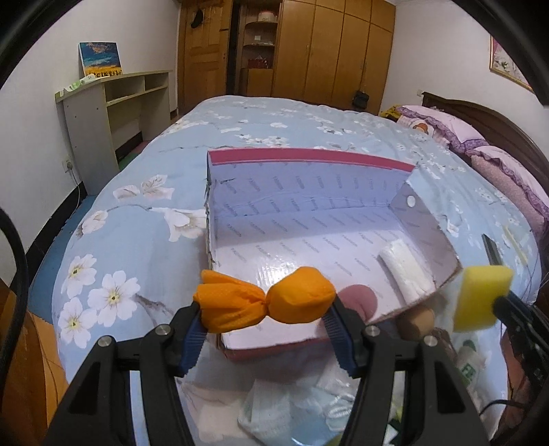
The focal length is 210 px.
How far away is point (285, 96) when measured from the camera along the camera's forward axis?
7.745ft

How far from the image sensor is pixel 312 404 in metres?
0.109

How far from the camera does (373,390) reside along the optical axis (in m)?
0.045

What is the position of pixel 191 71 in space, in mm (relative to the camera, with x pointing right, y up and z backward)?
(-1106, 2450, -2305)

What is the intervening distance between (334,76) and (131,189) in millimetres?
2980

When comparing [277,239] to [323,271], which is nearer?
[323,271]

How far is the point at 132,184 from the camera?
0.287 meters

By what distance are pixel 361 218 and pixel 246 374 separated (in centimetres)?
24.1

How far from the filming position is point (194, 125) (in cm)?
53.5

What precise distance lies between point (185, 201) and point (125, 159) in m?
1.879

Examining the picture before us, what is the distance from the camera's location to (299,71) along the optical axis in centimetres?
209.2

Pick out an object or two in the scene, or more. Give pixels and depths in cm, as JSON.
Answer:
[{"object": "white roll", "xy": [405, 271], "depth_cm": 19.7}, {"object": "pale blue face mask", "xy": [308, 405], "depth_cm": 10.9}]

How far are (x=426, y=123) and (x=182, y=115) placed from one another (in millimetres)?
3224

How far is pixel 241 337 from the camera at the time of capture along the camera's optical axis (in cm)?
16.2

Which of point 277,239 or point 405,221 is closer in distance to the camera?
point 277,239

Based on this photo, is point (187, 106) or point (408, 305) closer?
point (408, 305)

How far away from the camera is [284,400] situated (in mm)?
112

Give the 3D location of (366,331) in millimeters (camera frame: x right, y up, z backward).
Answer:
(42, -40, -73)
